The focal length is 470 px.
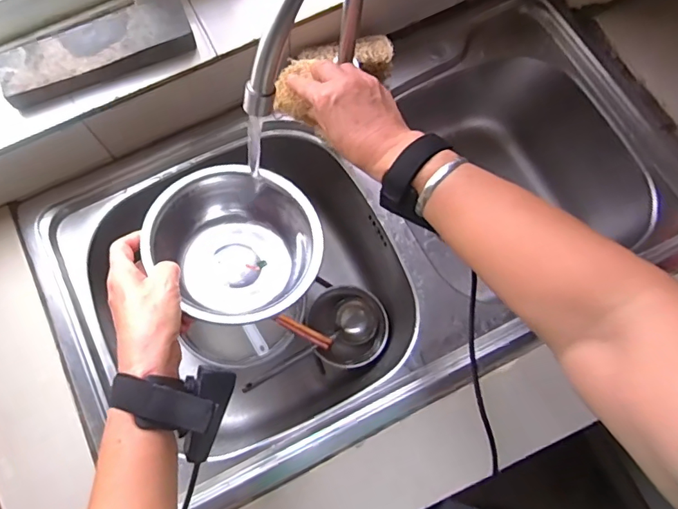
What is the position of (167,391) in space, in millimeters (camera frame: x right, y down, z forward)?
(-121, 95, 311)

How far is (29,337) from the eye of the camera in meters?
0.48

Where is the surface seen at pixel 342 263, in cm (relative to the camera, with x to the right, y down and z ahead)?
(0.0, 1.4, 72.2)

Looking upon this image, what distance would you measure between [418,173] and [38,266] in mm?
441

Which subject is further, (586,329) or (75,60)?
(75,60)

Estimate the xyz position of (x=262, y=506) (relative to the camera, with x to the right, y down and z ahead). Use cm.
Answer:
(-8.2, 25.9, 47.8)

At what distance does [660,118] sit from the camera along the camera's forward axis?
2.051 feet

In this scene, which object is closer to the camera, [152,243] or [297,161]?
[152,243]

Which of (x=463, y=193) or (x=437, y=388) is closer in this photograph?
(x=463, y=193)

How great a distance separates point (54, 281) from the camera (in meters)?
0.51

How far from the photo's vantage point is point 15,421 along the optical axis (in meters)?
0.46

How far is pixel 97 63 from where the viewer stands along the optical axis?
1.465ft

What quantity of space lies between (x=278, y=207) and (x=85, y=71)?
0.800 feet

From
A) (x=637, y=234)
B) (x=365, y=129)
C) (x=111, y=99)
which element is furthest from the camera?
(x=637, y=234)

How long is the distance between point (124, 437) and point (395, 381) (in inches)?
12.18

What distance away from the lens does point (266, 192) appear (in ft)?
1.55

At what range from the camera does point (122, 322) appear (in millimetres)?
333

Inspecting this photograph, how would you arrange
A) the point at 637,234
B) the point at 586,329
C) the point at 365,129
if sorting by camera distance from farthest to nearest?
the point at 637,234, the point at 365,129, the point at 586,329

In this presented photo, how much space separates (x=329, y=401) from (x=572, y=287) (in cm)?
42.0

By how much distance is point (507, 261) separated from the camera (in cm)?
34.7

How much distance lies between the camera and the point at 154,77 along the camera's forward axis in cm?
47.6

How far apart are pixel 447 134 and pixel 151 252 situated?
1.833 feet

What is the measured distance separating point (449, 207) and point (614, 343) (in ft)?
0.46
